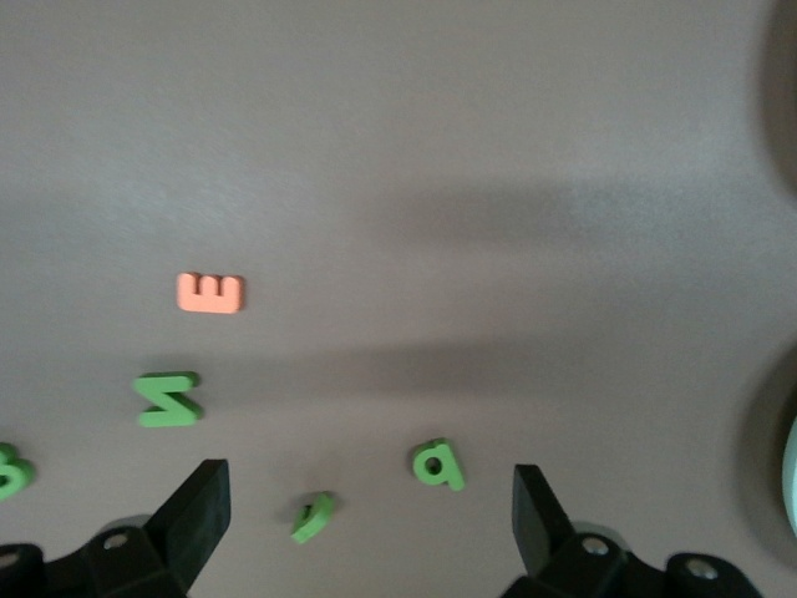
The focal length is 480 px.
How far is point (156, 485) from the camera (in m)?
0.286
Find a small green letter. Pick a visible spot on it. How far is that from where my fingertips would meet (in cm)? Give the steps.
Where the fingertips would meet: pixel (372, 486), depth ≈ 16.4 cm
Small green letter: pixel (436, 466), depth ≈ 29.2 cm
Ahead = object depth - fingertip depth = 29.2 - 16.4 = 12.8 cm
Right of the fingertips ≈ 3.1 cm
Down from the fingertips ≈ 3.6 cm
Total distance = √(ahead² + right² + down²) = √(12.8² + 3.1² + 3.6²) = 13.7 cm
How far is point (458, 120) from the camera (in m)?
0.254
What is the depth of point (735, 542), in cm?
31.3
